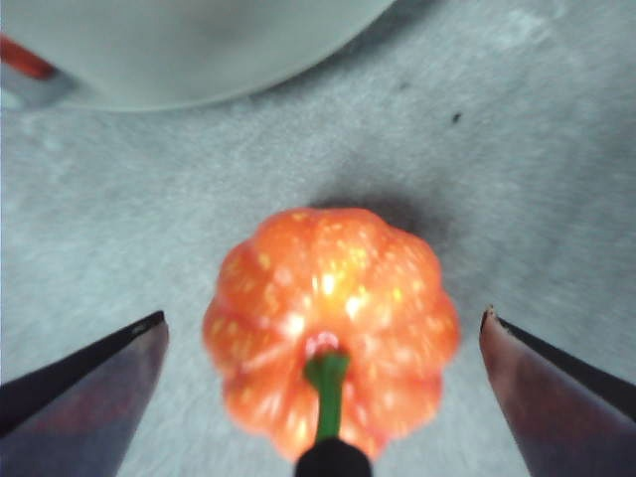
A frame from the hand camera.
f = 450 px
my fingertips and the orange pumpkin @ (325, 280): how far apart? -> 16 mm.
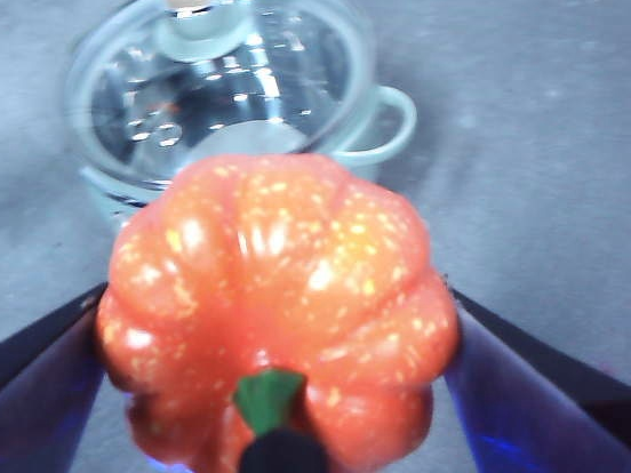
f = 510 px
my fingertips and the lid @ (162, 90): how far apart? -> 394 mm.
